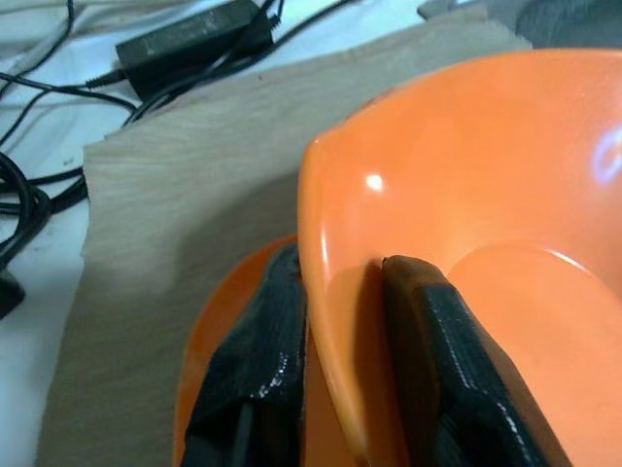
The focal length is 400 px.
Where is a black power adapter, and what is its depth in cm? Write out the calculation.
Location: (156, 58)
Edges: (124, 74), (267, 17)
Span in the image = sqrt((267 - 124)^2 + (74 - 17)^2) = 154 px
Real span: about 13.4 cm
Distance from the camera = focal length * real span / span in the image = 400 * 13.4 / 154 = 34.8 cm
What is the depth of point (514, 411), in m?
0.06
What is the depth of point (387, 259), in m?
0.10
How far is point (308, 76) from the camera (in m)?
0.32
